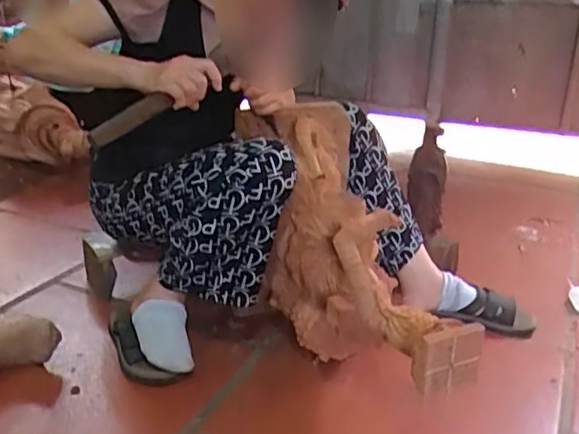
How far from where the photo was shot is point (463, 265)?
135.0 cm

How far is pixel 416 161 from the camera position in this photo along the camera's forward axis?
1321 mm

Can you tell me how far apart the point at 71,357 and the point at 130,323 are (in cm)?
11.9

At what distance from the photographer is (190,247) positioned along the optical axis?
100.8 cm

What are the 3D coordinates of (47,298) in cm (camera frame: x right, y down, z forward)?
(-49.7, 16.8, 126.4)

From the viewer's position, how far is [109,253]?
1.211m

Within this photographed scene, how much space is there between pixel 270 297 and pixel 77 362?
0.353 metres

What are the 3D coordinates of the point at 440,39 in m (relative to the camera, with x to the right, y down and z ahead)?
(0.562, -0.661, 2.281)

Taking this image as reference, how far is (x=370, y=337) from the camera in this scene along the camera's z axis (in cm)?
91.4

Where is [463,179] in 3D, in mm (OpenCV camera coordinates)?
(501, -108, 1763)

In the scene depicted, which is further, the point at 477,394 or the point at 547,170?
the point at 547,170

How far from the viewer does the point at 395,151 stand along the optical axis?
171.0 cm

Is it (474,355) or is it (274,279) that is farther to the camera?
(274,279)

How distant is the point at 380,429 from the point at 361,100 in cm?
177.5

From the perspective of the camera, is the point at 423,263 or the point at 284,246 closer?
the point at 284,246

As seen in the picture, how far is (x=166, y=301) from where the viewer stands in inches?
42.87

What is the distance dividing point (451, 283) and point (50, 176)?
1.373 metres

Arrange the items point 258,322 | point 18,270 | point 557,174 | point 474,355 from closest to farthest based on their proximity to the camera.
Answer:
point 474,355
point 258,322
point 18,270
point 557,174

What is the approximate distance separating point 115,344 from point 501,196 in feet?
3.768

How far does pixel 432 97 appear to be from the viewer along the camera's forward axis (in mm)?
2344

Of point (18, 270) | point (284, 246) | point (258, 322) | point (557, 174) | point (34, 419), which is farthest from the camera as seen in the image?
point (557, 174)

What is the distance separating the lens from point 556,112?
85.30 inches

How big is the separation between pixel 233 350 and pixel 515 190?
109.2 centimetres
